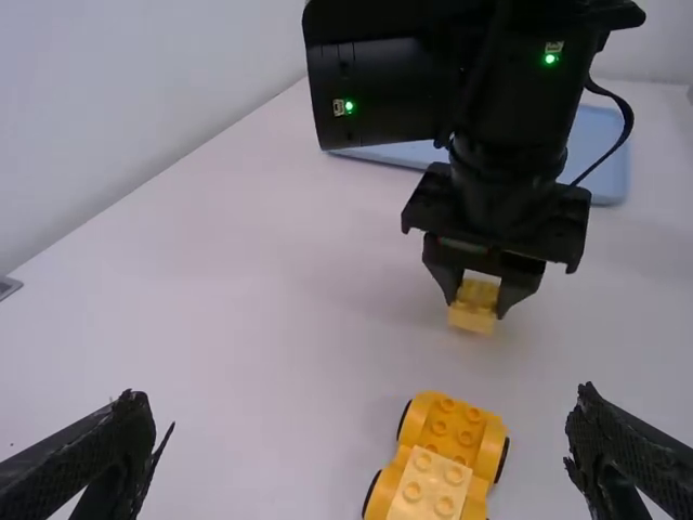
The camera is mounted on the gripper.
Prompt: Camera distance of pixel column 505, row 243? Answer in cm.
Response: approx. 23.1 centimetres

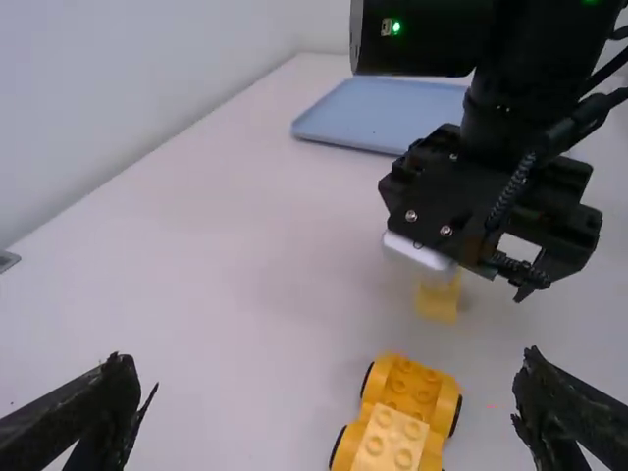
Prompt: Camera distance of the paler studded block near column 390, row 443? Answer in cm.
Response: approx. 20.4 centimetres

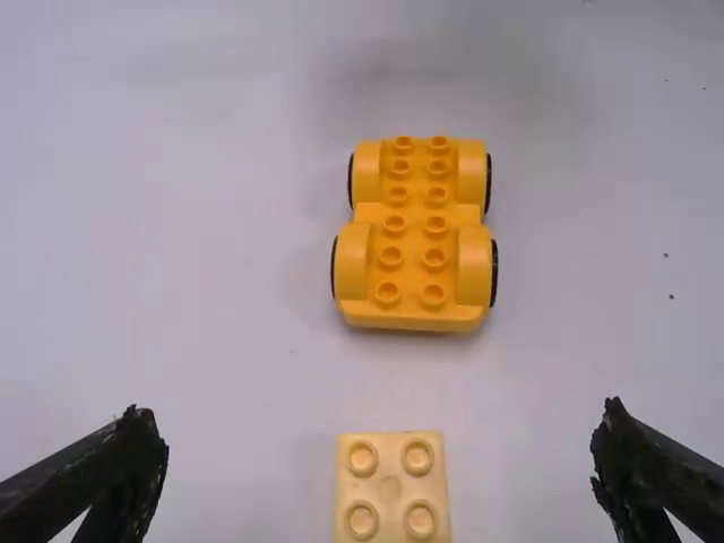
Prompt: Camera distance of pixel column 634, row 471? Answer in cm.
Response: approx. 8.1 centimetres

